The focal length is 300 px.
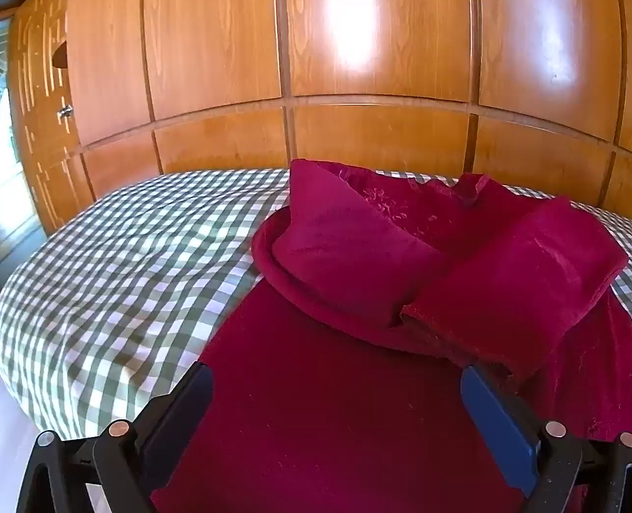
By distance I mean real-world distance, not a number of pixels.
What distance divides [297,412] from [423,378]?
0.081 metres

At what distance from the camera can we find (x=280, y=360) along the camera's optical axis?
0.639ft

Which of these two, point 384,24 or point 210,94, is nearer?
point 384,24

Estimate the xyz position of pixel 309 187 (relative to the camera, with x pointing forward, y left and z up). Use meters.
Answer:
(0.246, 0.006, 0.056)

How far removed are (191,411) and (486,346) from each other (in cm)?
14.9

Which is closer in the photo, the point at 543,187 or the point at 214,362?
the point at 214,362

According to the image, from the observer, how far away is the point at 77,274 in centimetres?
31.7

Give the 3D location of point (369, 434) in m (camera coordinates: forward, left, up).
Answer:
(0.146, -0.029, -0.099)

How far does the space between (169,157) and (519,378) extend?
78.3 cm

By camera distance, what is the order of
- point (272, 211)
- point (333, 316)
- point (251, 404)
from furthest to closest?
1. point (272, 211)
2. point (333, 316)
3. point (251, 404)

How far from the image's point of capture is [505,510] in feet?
0.302

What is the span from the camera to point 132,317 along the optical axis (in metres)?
0.243

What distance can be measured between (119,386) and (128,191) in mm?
479

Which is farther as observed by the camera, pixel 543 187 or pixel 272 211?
pixel 543 187

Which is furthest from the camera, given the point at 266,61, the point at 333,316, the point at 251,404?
the point at 266,61

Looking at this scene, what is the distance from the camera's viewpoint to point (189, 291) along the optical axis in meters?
0.263

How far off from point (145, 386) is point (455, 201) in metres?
0.390

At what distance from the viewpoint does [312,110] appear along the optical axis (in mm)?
552

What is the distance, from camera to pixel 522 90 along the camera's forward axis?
419mm

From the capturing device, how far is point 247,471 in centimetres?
13.2

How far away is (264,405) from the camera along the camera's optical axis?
16.7cm

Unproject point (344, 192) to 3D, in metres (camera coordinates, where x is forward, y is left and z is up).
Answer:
(0.240, -0.023, 0.052)

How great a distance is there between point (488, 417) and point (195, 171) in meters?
0.738
